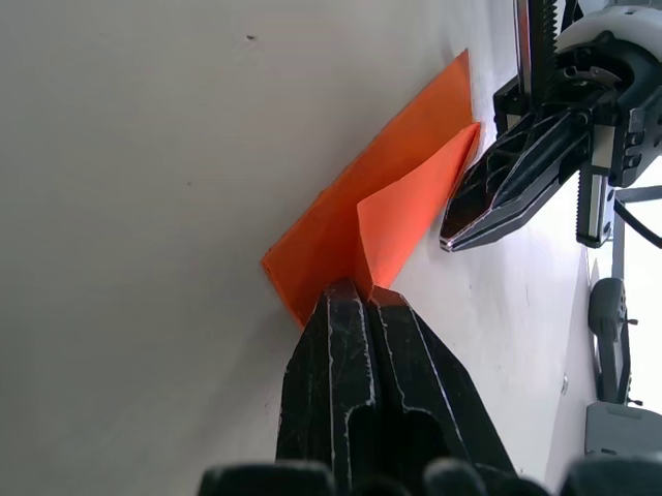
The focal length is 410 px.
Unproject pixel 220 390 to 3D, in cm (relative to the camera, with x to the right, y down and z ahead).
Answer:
(-2.3, 3.1, 8.5)

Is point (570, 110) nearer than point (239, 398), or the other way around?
point (239, 398)

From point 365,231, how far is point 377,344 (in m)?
0.043

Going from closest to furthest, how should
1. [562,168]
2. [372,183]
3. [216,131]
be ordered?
[216,131], [372,183], [562,168]

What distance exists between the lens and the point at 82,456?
6.7 centimetres

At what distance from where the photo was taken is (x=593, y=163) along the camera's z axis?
16.2 centimetres

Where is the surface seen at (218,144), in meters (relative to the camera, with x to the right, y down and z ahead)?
(-0.024, -0.021, 0.085)

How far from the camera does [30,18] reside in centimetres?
6.2

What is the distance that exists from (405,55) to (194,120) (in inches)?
3.66

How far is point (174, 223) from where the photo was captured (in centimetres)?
7.8

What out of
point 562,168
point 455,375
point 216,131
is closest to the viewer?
point 455,375

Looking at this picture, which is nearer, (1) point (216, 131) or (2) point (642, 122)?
(1) point (216, 131)

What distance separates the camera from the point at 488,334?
202mm

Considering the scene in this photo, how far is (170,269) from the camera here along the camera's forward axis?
7.8cm

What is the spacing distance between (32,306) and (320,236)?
0.060 meters

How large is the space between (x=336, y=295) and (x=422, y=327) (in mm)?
23

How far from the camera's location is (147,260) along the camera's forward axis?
2.95 inches

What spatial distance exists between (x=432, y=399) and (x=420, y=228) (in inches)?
3.28

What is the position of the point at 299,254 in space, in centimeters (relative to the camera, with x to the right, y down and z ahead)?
(-0.8, 0.2, 9.8)

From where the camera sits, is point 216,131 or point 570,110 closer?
point 216,131

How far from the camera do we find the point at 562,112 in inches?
6.11

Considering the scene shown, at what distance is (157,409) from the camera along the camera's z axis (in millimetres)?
76

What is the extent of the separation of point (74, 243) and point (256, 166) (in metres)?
0.040
